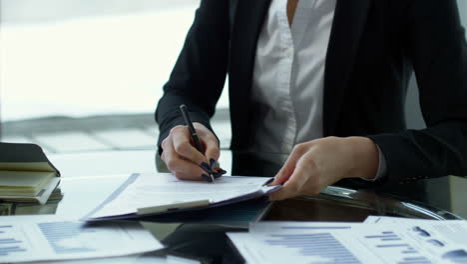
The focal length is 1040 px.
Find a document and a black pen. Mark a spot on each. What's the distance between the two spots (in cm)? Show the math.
Document: pixel (176, 195), depth ≈ 137.2 cm
Black pen: pixel (193, 133), depth ≈ 156.5 cm
Difference in the image plane ≈ 8.2 cm
Depth difference = 156.5 − 137.2 = 19.3 cm
Total distance = √(difference in the image plane² + depth difference²) = √(8.2² + 19.3²) = 21.0 cm
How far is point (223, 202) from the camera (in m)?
1.306
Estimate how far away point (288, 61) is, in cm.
178.6
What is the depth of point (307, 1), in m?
1.771
